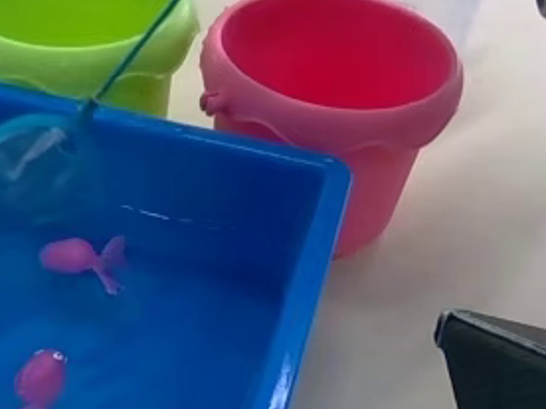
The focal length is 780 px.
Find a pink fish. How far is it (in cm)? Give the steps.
Location: (68, 255)
Endpoints: (42, 265), (121, 265)
Span in the image = 121 − 42 = 79 px
True span ≈ 3.4 cm
Depth = focal length × true span ÷ span in the image = 780 × 3.4 ÷ 79 = 33.6 cm
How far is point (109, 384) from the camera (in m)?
0.294
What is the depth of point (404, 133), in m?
0.309
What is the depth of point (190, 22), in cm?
35.3
